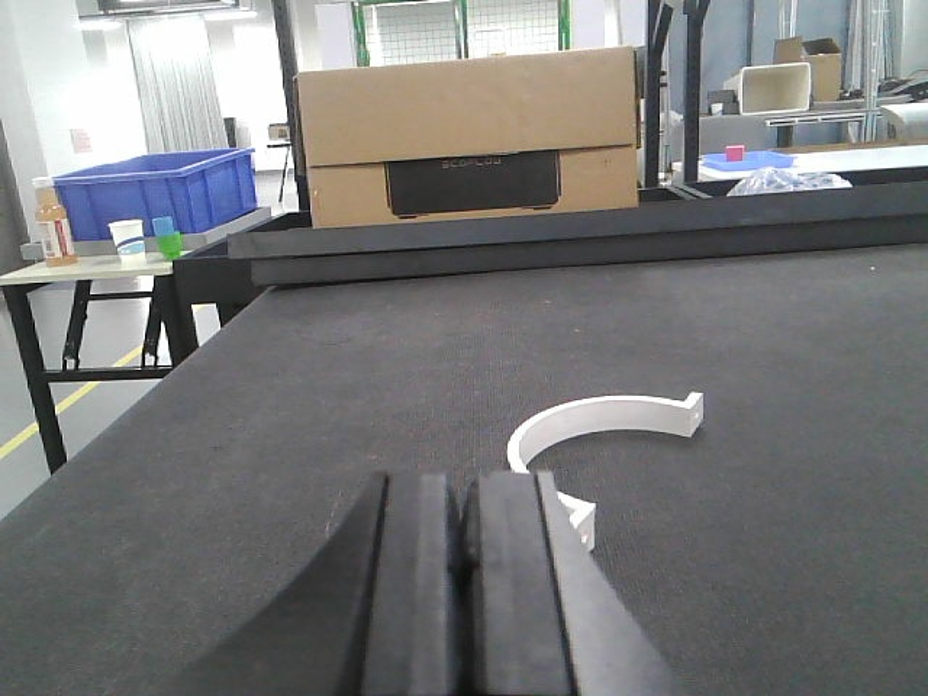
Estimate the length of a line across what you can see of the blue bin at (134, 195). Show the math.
Physical size ≈ 45.3 cm
Edge pixels: (61, 202), (254, 186)
Apparent size = sqrt((254 - 61)^2 + (202 - 186)^2) = 194 px
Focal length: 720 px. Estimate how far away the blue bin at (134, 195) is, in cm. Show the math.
Distance from the camera = focal length * physical size / apparent size = 720 * 45.3 / 194 = 168.1 cm
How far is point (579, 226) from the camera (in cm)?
98.0
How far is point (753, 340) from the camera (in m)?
0.675
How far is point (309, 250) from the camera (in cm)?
100.1
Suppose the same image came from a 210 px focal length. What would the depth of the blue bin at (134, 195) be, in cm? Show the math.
Distance from the camera = focal length * physical size / apparent size = 210 * 45.3 / 194 = 49.0 cm
